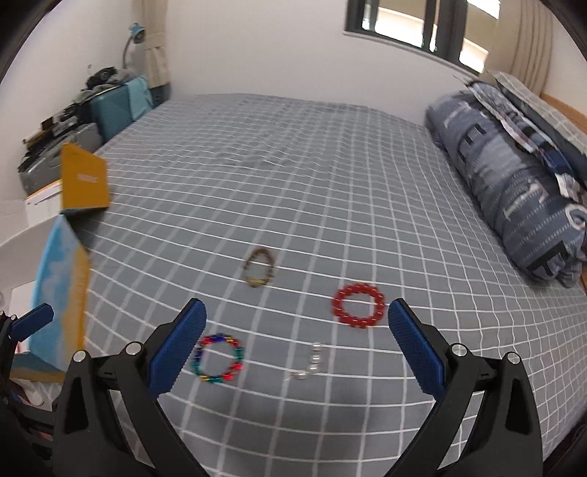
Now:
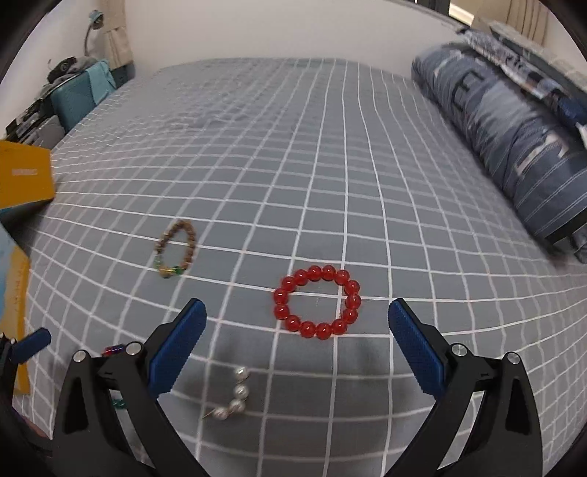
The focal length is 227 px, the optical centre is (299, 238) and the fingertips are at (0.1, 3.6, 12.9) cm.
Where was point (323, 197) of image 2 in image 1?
[358, 237]
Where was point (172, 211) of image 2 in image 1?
[248, 239]
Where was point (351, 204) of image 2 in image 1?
[377, 243]
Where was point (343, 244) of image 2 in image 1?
[374, 271]
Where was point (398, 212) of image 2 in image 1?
[409, 249]
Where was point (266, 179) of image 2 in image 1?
[317, 221]
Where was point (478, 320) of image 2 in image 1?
[463, 323]
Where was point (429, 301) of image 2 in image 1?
[428, 308]
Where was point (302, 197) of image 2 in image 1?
[344, 236]
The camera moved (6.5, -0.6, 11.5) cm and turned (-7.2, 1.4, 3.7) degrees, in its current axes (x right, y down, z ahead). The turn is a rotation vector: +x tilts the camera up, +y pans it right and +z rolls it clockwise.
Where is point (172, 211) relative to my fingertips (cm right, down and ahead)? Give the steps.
Same point in image 1: (248, 239)
Lens distortion: too large to triangulate
Depth by eye ≈ 25.2 cm
Right of the camera ≈ -16.1 cm
Down from the camera ≈ -3.4 cm
From the fingertips = (right, down, depth) − fingertips = (-16.1, -3.4, 25.2) − (0.1, 3.6, 12.9) = (-16.2, -7.0, 12.3) cm
Between the fingers? no
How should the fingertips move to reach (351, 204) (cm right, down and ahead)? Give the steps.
Same point in image 1: (377, 243)
Lens distortion: too large to triangulate
Depth by eye ≈ 28.2 cm
Right of the camera ≈ 6.6 cm
Down from the camera ≈ -4.4 cm
From the fingertips = (right, down, depth) − fingertips = (6.6, -4.4, 28.2) − (0.1, 3.6, 12.9) = (6.5, -8.0, 15.3) cm
Between the fingers? no
